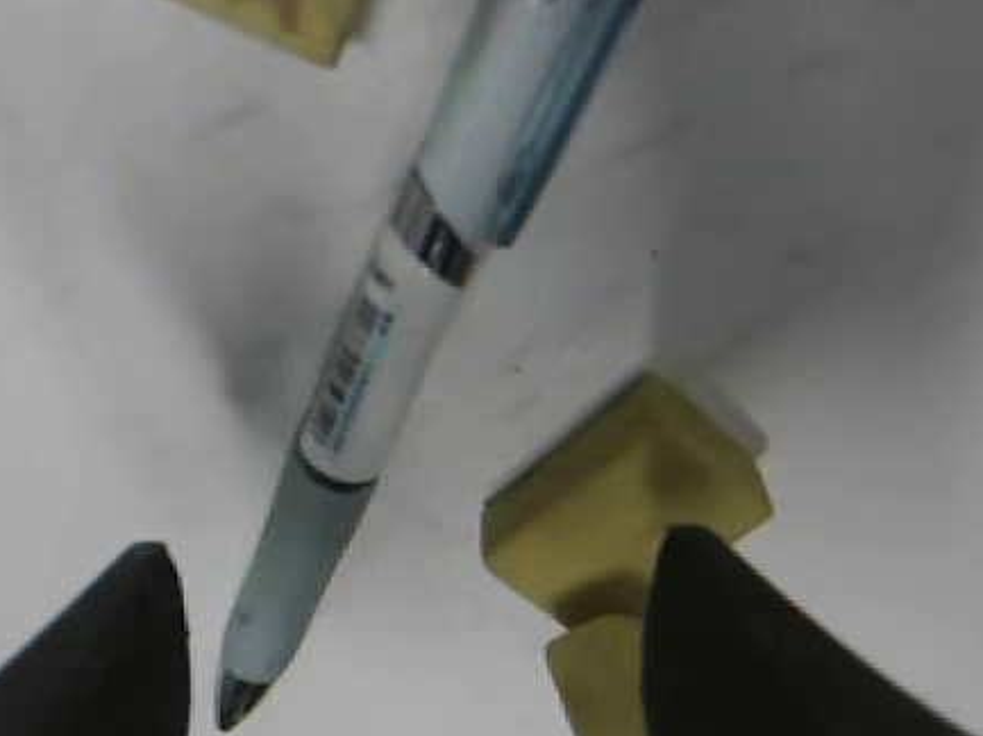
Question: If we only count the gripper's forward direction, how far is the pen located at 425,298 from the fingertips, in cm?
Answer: Something like 2.9 cm.

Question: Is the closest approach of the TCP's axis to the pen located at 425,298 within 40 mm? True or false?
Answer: true

